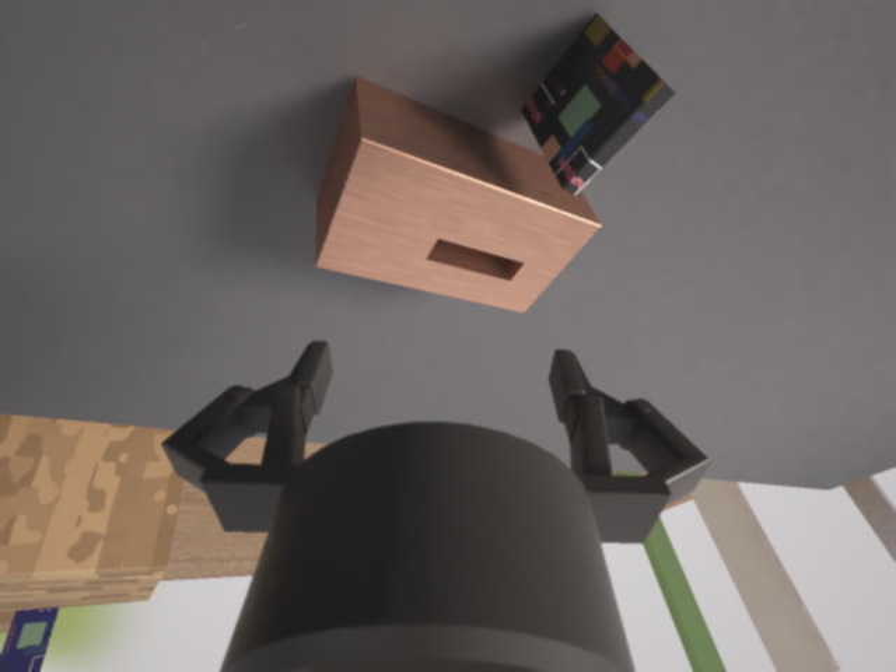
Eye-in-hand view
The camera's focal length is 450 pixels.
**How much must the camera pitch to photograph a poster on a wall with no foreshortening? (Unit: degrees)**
Approximately 36°.

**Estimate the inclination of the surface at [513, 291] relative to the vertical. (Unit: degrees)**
Approximately 90°.

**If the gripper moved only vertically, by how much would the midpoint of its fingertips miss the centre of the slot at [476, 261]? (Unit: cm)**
Approximately 4 centimeters.

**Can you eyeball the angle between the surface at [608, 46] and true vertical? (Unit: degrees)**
Approximately 0°.

